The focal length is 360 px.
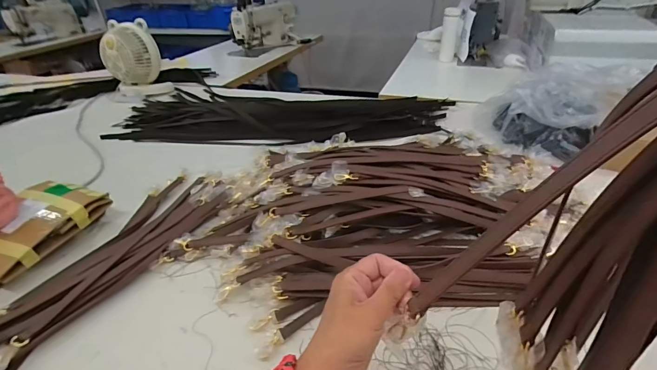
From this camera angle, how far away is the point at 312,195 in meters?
0.69

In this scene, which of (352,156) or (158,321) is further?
(352,156)

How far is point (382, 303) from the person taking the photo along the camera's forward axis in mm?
317

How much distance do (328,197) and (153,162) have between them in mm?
537

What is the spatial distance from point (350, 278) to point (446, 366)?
25.5cm

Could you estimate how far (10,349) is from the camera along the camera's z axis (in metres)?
0.50

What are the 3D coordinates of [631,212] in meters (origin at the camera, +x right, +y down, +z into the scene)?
(0.193, 0.017, 0.233)

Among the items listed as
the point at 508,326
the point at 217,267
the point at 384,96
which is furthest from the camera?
the point at 384,96

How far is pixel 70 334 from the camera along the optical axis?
1.776 feet

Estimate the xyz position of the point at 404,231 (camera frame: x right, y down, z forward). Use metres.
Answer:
(0.146, 0.090, 0.701)

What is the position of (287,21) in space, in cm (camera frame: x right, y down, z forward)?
(-22.9, -91.0, 203.0)

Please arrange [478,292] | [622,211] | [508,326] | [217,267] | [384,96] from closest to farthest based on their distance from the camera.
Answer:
[622,211] → [508,326] → [478,292] → [217,267] → [384,96]

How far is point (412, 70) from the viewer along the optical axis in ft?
5.55

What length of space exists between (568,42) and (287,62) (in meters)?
1.43

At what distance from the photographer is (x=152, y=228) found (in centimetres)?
74.9

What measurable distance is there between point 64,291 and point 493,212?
75.3 cm

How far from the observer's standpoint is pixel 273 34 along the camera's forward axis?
202.2 centimetres

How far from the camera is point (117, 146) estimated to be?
1.07 meters

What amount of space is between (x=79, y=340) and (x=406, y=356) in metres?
0.47

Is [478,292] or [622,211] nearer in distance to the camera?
[622,211]

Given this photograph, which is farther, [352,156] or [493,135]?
[493,135]

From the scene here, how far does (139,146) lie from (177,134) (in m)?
0.11

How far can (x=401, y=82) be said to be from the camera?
66.74 inches
